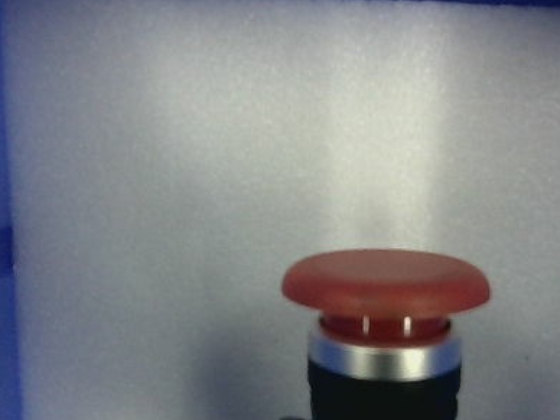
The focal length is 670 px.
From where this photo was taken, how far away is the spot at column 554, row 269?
About 15.3 cm.
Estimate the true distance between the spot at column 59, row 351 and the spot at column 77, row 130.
About 5.3 cm.
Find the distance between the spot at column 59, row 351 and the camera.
About 16.5 cm.
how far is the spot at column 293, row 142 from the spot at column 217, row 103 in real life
About 1.9 cm.
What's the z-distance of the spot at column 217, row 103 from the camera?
About 15.6 cm.
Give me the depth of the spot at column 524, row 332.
About 15.5 cm.
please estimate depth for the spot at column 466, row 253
About 15.4 cm.
